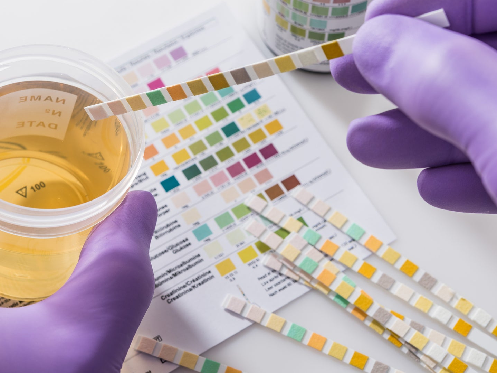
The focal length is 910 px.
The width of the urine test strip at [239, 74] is 0.4 cm.
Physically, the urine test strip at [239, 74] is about 11.0 cm in length.
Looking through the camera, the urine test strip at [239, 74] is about 26.9 cm away.
